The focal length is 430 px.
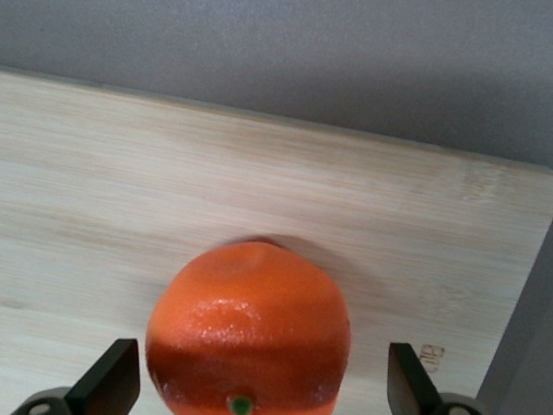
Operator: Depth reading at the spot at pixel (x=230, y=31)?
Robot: ~6.4 inches
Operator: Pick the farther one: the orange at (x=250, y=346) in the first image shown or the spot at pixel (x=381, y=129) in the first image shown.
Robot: the spot at pixel (x=381, y=129) in the first image shown
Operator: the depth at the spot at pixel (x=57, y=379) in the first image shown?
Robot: ~8.6 inches
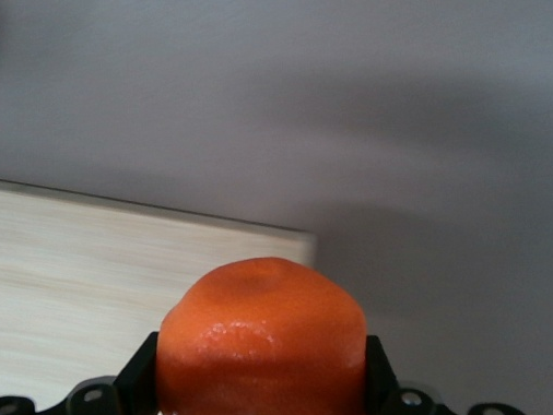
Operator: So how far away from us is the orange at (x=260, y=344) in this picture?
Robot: ~4.8 inches
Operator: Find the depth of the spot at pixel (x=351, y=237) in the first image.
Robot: ~6.8 inches
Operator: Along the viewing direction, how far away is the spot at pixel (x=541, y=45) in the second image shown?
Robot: ~8.8 inches
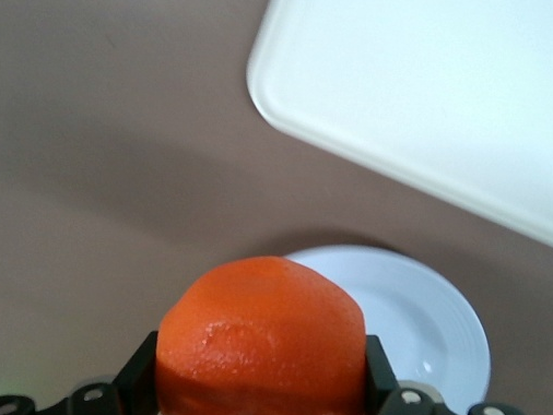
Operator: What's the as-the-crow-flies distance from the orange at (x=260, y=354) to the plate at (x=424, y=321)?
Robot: ~9.7 inches
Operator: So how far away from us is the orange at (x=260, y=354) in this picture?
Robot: ~4.7 inches
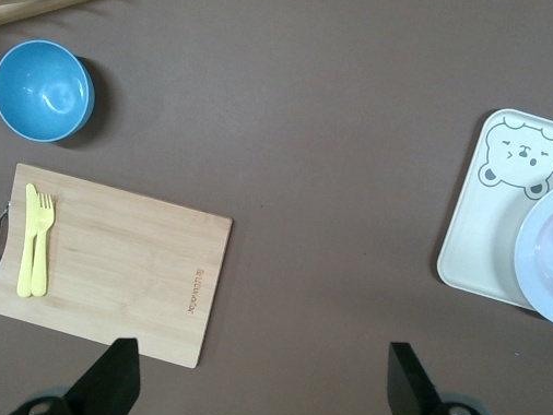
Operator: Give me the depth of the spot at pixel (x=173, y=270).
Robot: ~25.0 inches
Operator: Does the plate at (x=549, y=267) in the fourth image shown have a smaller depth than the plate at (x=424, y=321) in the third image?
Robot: no
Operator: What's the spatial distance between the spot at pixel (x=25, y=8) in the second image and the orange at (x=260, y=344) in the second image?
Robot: ~9.2 inches
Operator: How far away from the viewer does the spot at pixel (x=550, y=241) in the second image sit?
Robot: ~10.3 inches
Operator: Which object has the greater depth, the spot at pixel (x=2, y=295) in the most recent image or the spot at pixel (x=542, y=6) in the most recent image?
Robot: the spot at pixel (x=2, y=295) in the most recent image
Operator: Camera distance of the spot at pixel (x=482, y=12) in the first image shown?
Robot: ~5.9 inches
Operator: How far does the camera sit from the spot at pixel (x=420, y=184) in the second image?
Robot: ~10.1 inches
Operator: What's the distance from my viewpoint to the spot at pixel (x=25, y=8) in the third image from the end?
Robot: ~9.4 inches
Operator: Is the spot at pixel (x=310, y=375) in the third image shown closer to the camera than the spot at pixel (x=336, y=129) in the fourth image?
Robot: yes
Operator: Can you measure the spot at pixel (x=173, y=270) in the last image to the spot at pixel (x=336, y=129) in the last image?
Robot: ~12.5 inches
